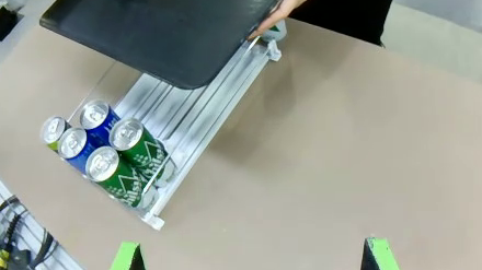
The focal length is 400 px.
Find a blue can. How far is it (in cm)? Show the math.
Position in the image: (99, 117)
Edge pixels: (90, 140), (106, 101)
Apparent size = √((106 − 90)² + (140 − 101)²) = 42 px
True size ≈ 6.2 cm
Depth = focal length × true size / apparent size = 400 × 6.2 / 42 = 59.0 cm
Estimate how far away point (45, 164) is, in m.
0.702
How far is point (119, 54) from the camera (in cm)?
53.1
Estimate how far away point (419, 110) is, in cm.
60.8
